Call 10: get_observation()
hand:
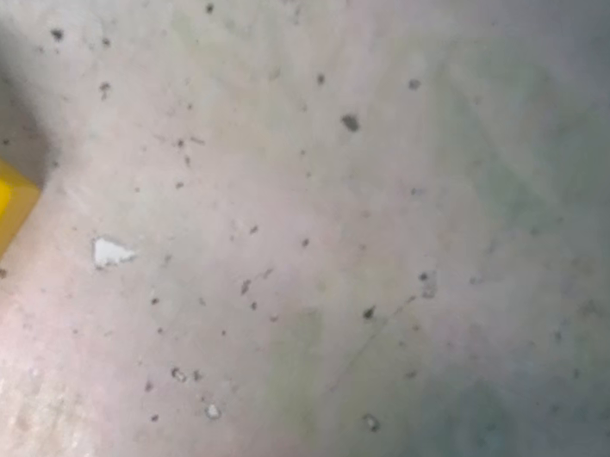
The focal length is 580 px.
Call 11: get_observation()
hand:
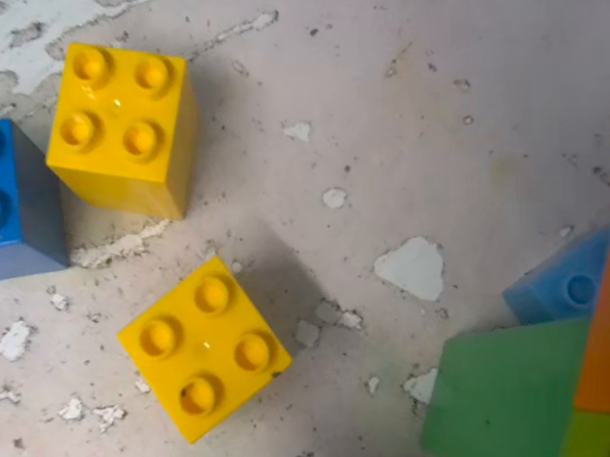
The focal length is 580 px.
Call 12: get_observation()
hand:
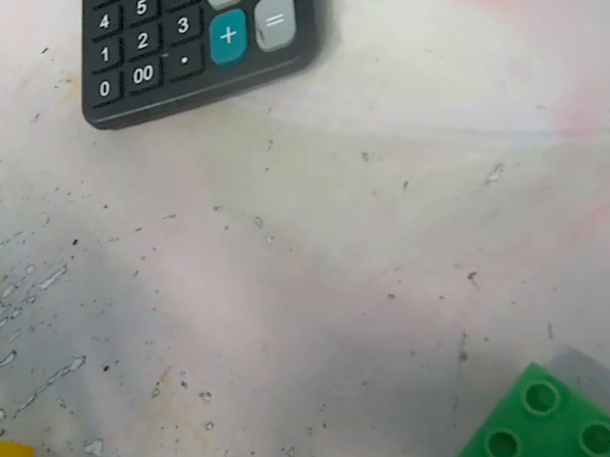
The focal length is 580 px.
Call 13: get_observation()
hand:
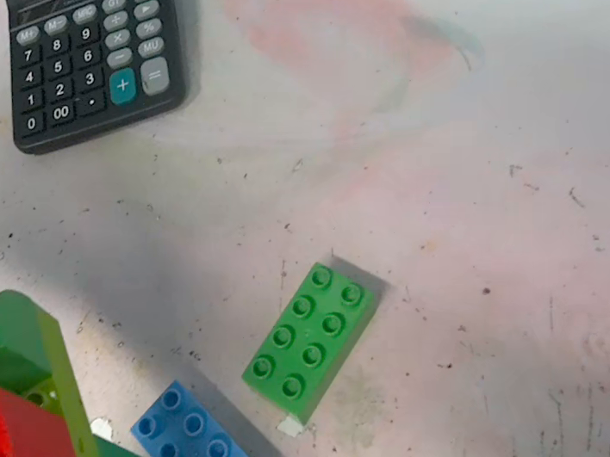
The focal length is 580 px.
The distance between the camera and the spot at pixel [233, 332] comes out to 11.7 inches.
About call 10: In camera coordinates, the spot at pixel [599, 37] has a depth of 4.1 inches.
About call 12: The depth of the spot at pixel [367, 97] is 10.2 inches.
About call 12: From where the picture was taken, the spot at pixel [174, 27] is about 11.1 inches away.
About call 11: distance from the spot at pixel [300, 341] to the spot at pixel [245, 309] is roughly 1.6 inches
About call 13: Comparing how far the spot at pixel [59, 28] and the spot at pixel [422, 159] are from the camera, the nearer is the spot at pixel [422, 159].
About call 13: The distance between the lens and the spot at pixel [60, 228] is 13.7 inches.
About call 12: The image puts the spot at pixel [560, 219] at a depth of 8.5 inches.
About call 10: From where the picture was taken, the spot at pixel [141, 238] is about 3.8 inches away.
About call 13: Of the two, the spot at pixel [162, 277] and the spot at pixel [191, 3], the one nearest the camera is the spot at pixel [162, 277].
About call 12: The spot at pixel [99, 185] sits 11.1 inches from the camera.
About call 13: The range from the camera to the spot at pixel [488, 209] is 12.3 inches.
